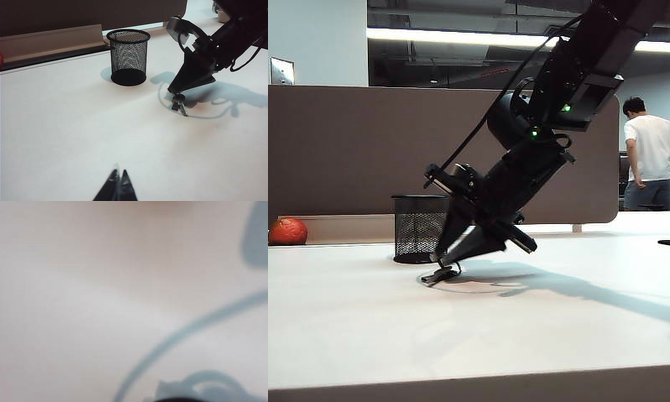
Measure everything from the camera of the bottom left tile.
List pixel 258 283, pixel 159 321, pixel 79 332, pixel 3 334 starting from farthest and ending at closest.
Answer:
pixel 3 334, pixel 79 332, pixel 159 321, pixel 258 283

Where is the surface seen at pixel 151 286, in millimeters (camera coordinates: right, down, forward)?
(7, -6, 130)

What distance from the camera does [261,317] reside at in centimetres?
10.0

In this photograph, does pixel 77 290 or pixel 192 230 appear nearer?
pixel 192 230

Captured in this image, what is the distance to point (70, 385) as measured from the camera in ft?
0.516

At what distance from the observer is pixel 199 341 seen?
0.375ft

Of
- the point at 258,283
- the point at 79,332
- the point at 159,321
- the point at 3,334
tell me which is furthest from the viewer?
the point at 3,334

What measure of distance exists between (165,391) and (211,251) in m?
0.055

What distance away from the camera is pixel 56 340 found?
167 millimetres

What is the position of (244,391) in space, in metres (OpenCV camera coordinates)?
(0.036, 0.029, 0.102)

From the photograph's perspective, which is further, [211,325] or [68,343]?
[68,343]

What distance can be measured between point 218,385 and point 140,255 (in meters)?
0.060

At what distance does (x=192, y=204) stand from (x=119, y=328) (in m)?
0.059

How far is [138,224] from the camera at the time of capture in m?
0.136

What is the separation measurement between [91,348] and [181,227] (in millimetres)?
68

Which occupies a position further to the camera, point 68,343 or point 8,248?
point 8,248

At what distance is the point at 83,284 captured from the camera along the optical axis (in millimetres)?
156

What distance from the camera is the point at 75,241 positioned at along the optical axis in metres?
0.162

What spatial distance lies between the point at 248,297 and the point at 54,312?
102 mm

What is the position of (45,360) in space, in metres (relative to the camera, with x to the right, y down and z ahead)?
(-0.045, 0.030, 0.171)

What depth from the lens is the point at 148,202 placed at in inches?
5.26

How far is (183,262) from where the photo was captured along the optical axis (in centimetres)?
12.1
